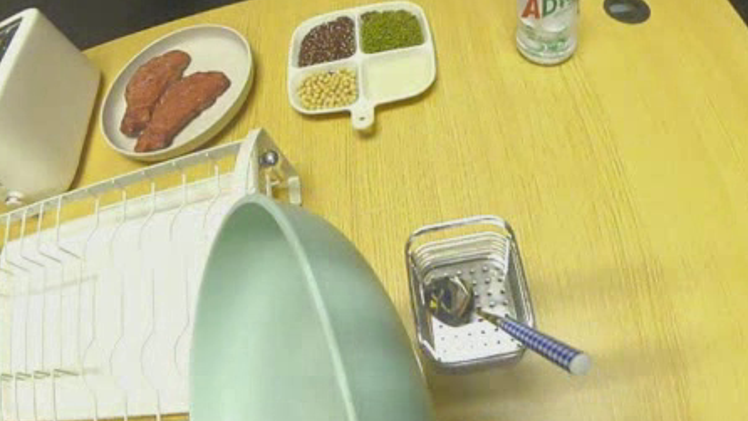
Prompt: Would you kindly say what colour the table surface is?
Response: Yellowish wood colour

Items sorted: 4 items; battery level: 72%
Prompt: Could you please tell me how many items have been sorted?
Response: 4 items

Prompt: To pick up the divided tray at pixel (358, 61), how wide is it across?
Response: 15.4 cm

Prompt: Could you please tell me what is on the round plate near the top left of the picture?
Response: Two pieces of raw meat

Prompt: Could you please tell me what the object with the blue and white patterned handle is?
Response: A metal utensil, like a spoon or ladle

